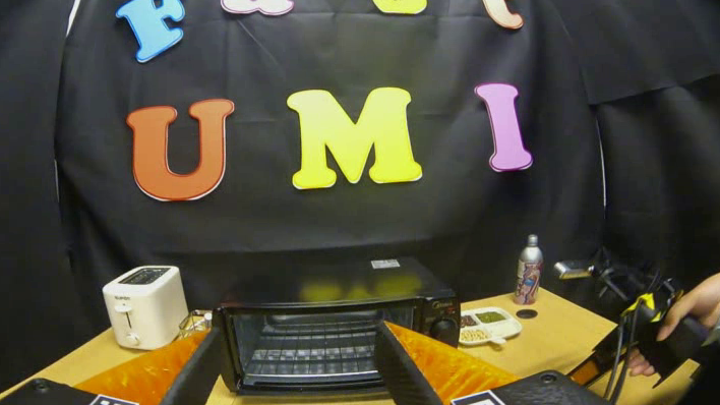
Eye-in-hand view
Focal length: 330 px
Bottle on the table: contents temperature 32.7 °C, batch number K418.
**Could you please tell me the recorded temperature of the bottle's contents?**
The recorded temperature of the bottle's contents is 32.7 °C.

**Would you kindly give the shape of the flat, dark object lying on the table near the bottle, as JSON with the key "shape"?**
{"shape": "round"}

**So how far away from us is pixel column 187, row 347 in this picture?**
0.111m

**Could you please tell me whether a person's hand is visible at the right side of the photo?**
Yes, it is.

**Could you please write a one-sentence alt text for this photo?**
A black toaster oven sits on a wooden table beside a white toaster, with colorful letters on a black curtain behind and gripper jaws in front.

